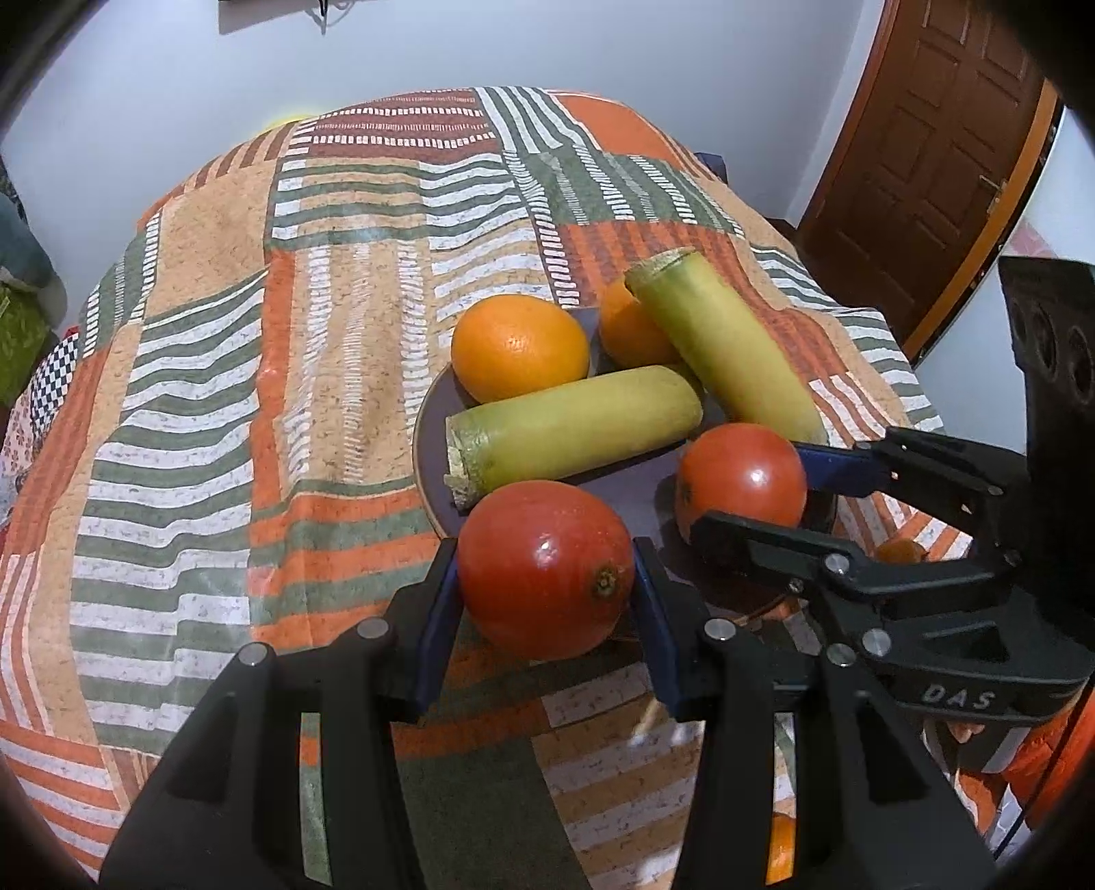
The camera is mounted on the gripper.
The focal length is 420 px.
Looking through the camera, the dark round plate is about 17.8cm away.
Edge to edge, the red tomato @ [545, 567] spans 4.3cm.
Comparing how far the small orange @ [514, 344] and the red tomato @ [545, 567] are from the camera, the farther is the small orange.
